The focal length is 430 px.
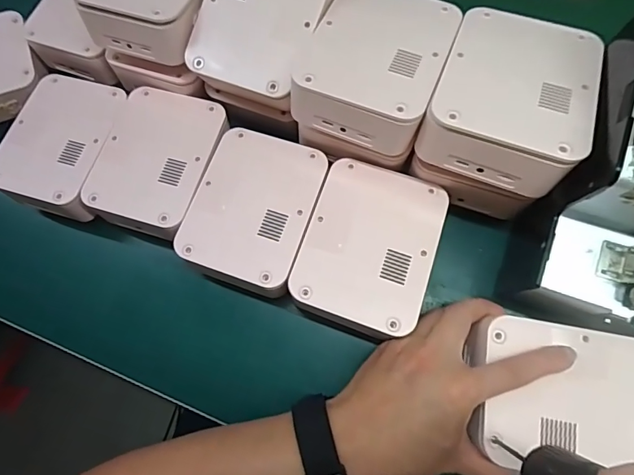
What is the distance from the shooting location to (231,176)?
1.203 ft

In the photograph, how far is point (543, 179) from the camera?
29.8 centimetres

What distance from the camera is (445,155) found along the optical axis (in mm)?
312

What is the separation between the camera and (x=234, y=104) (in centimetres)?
38.4

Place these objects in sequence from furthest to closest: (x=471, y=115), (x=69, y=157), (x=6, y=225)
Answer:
(x=6, y=225), (x=69, y=157), (x=471, y=115)

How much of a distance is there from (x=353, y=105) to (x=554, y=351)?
0.216 m

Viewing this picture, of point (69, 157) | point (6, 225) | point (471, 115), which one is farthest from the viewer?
point (6, 225)

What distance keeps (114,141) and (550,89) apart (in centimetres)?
34.5

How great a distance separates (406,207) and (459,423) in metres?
0.155

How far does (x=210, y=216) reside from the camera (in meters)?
0.354

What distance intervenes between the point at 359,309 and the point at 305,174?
12.0cm

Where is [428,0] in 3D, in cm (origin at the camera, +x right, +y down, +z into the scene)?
(8.6, -18.6, 34.1)

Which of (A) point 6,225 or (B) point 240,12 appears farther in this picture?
(A) point 6,225

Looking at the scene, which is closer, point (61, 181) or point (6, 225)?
point (61, 181)

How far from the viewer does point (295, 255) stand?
341 millimetres

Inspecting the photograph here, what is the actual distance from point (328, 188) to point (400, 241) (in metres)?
0.071

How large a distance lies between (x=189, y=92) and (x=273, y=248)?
17.3 cm

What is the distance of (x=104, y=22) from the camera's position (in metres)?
0.334

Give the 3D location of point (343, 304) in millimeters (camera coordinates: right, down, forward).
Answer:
(18, 49, 331)

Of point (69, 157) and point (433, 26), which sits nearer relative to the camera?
point (433, 26)

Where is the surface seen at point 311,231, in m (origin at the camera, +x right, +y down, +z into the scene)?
(-0.006, -0.006, 0.347)

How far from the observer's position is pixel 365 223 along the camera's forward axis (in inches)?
13.72

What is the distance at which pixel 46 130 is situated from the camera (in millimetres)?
378
